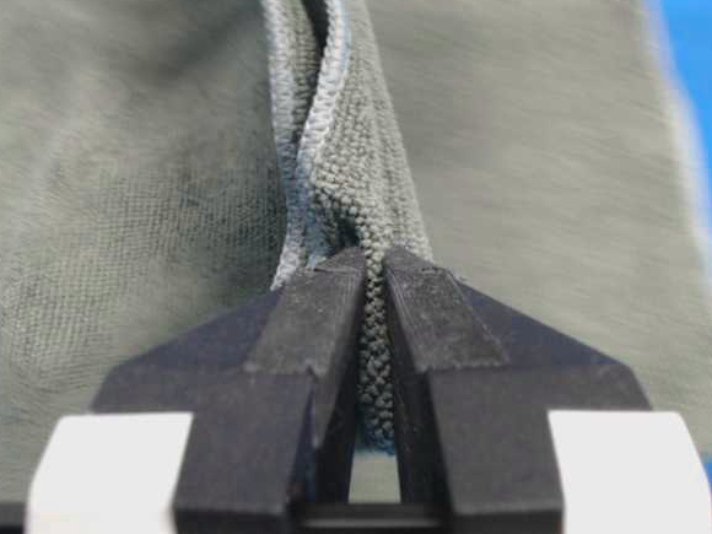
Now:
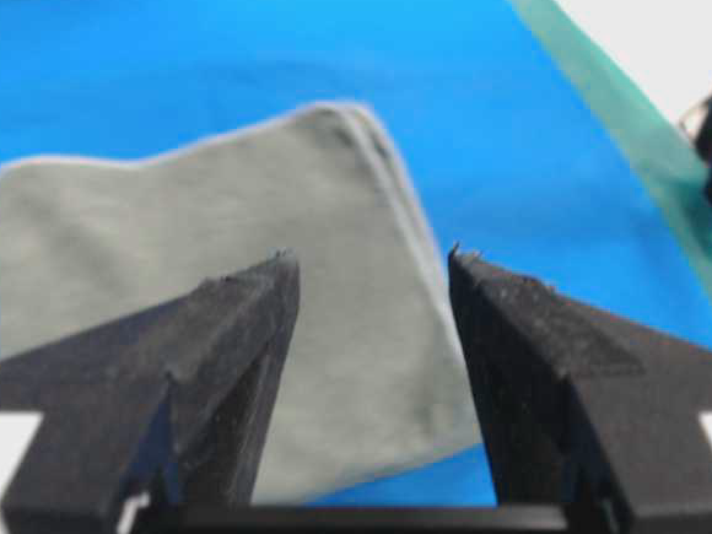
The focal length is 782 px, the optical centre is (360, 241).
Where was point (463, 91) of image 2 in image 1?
out of view
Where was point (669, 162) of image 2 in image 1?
out of view
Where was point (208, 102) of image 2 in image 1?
out of view
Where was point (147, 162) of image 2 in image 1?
out of view
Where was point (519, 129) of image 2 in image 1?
out of view
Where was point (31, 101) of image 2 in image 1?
out of view
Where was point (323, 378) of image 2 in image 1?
[525, 204]
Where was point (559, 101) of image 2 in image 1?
out of view
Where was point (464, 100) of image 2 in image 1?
out of view
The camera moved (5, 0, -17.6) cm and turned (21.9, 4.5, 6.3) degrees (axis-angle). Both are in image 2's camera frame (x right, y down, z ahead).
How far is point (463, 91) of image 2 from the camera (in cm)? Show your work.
In image 1: out of view, so can't triangulate
Depth by eye ~ 50.6 cm
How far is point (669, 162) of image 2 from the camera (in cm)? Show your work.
In image 1: out of view, so can't triangulate
Depth by eye ~ 46.4 cm
